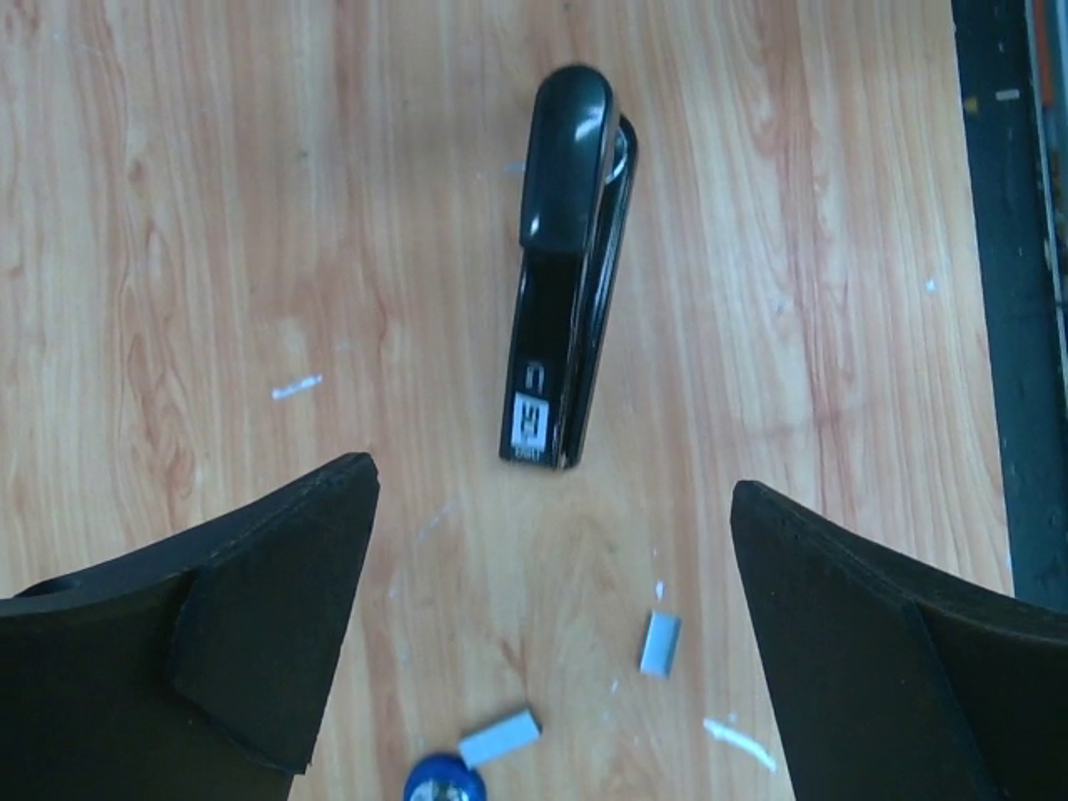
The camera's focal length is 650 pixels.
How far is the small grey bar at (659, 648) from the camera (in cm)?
28.3
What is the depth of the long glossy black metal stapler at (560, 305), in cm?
22.9
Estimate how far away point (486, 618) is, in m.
0.289
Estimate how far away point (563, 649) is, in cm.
28.3
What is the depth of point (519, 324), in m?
0.240
